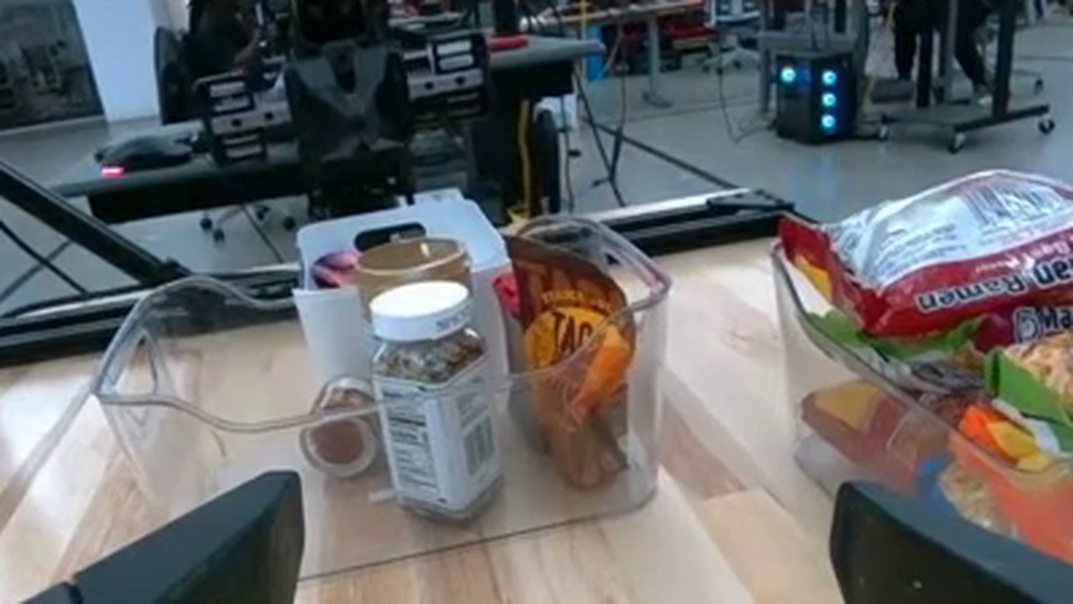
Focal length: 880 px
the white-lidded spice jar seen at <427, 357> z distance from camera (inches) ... 15
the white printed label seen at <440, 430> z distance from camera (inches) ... 15
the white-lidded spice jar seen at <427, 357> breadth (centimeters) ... 5
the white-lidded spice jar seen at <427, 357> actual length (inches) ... 4
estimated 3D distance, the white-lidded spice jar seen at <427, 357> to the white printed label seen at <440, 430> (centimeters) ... 3
